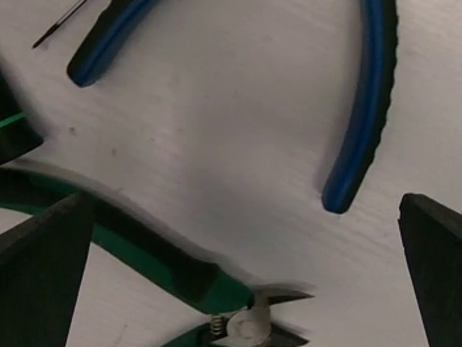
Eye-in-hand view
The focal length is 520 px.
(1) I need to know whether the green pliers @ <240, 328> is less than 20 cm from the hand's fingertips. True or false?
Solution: True
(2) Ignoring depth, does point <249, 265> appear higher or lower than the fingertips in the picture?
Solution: Lower
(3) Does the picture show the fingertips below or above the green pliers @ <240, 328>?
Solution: Above
